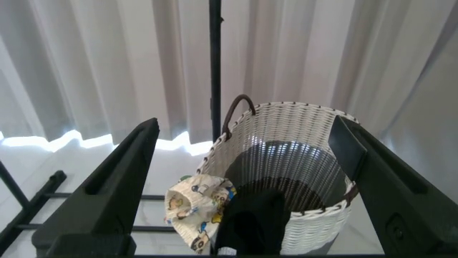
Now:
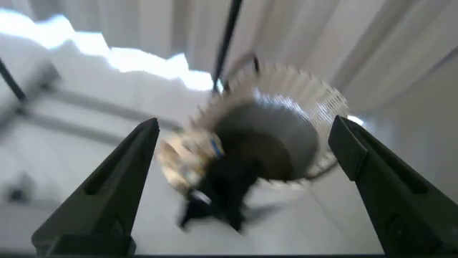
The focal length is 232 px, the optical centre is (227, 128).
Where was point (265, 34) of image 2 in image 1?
[252, 85]
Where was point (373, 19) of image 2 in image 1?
[346, 45]
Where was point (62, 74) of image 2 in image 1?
[68, 172]
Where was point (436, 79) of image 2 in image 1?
[429, 81]
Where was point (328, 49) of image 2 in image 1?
[314, 82]
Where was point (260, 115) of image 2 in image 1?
[269, 158]
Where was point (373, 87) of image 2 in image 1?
[372, 106]
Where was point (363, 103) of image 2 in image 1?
[370, 125]
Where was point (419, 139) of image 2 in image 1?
[445, 141]
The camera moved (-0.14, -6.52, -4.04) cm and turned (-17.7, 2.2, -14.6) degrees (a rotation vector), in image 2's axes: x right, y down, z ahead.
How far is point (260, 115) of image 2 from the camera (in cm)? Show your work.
In image 1: (269, 158)
Lens distortion: small
With the camera's turn undone = (269, 158) rotated by (17.7, -2.2, 14.6) degrees = (260, 95)
Disparity in y = 95 − 115 = -20 px
Pixels from centre = 95 − 128 = -33 px
Depth = (focal length × move down − pixels from centre × move ahead) ÷ disparity = (232 × (-6.52) − (-33) × (-4.04)) ÷ (-20) = (-1512.64 − 133.32) ÷ (-20) = -1645.96 ÷ (-20) = 82.3 cm
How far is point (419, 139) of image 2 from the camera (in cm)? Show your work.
In image 1: (445, 141)
Lens distortion: too large to triangulate
Depth ≈ 102.1 cm
